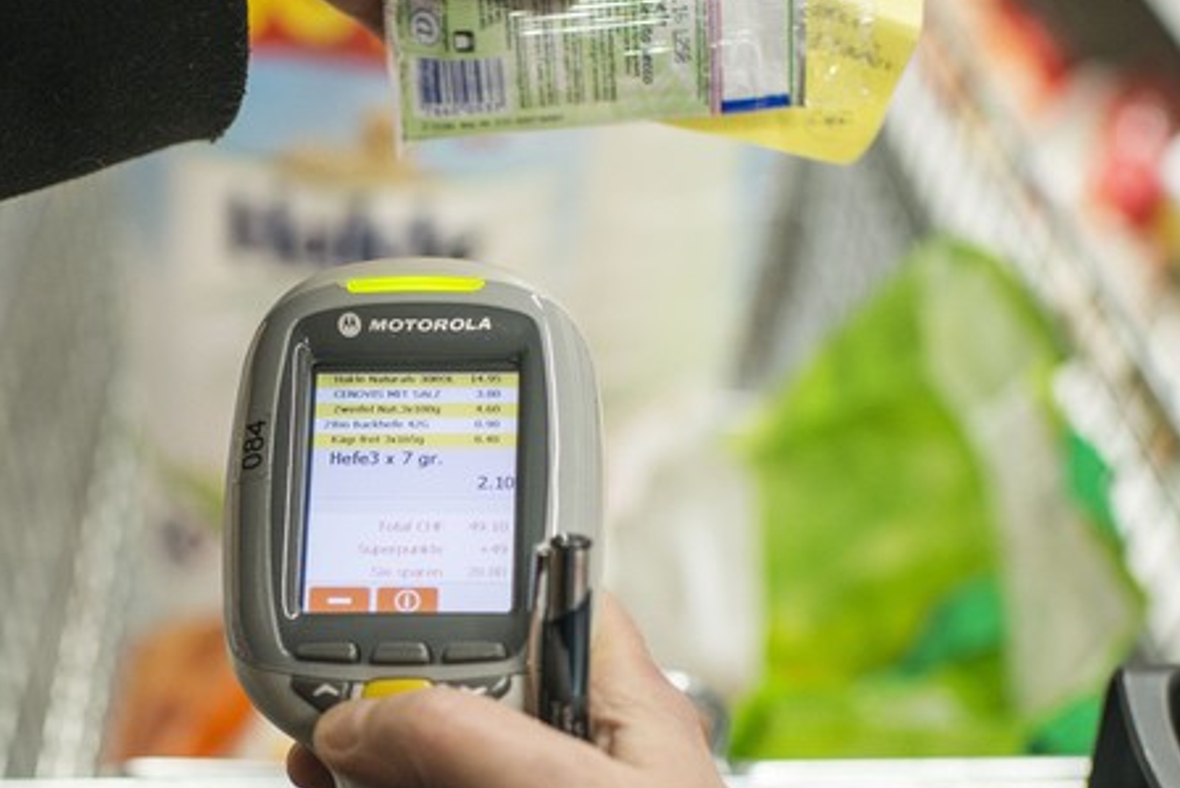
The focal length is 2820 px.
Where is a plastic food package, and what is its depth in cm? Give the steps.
Location: (894, 538)
Edges: (730, 749), (1057, 343)
Apparent span = √((1057 - 730)² + (749 - 343)²) = 521 px
Actual span ≈ 18.4 cm
Depth = focal length × actual span / apparent span = 2820 × 18.4 / 521 = 99.6 cm
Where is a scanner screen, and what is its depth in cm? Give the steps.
Location: (412, 491)
Edges: (393, 612), (430, 370)
Apparent span = √((430 - 393)² + (612 - 370)²) = 245 px
Actual span ≈ 5.6 cm
Depth = focal length × actual span / apparent span = 2820 × 5.6 / 245 = 64.5 cm
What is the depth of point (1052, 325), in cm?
96.0
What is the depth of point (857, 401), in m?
1.049
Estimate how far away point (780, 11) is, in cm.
66.8
